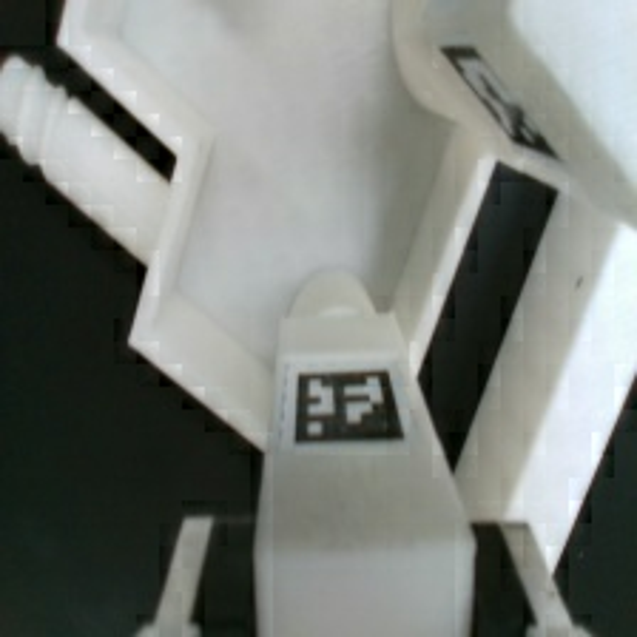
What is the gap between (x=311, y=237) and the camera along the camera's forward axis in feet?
0.477

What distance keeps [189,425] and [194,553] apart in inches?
3.19

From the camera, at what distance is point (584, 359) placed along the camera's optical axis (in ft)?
0.429

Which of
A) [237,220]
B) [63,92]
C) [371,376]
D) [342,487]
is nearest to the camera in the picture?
[342,487]

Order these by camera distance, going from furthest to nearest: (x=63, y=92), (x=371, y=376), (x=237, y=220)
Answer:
(x=237, y=220) → (x=63, y=92) → (x=371, y=376)

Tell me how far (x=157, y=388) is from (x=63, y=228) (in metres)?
0.040

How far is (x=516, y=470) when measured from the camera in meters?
0.138

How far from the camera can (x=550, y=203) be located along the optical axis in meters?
0.151

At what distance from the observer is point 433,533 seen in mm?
64

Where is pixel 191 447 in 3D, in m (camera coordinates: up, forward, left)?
(-0.026, 0.155, 0.045)

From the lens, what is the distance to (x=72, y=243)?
141 mm

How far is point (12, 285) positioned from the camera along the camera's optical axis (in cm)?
14.2

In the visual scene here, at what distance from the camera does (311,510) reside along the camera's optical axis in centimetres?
6.6

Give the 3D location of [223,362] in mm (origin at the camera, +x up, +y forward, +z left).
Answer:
(-8, 136, 30)

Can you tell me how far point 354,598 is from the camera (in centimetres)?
6.4

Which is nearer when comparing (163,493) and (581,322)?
(581,322)

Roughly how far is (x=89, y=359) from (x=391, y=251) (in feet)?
0.331

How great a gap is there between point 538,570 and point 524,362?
0.080 meters

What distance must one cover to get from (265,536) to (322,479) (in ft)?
0.036

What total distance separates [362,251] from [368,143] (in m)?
0.020

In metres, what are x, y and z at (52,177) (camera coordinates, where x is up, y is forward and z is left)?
(0.021, 0.122, 0.073)

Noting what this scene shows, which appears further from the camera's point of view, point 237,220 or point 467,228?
point 237,220
